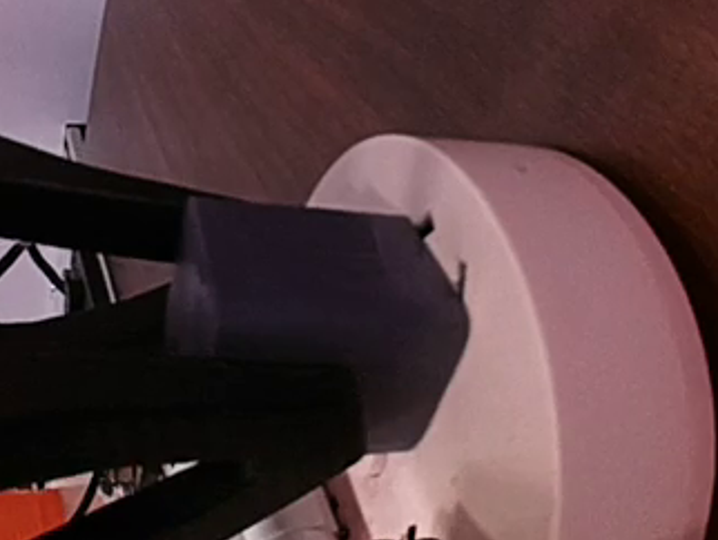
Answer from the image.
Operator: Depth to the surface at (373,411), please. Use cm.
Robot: 9.8
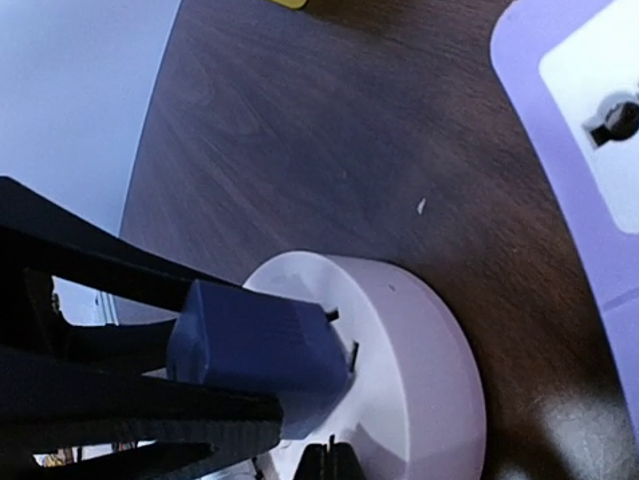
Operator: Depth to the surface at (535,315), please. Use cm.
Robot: 9.7
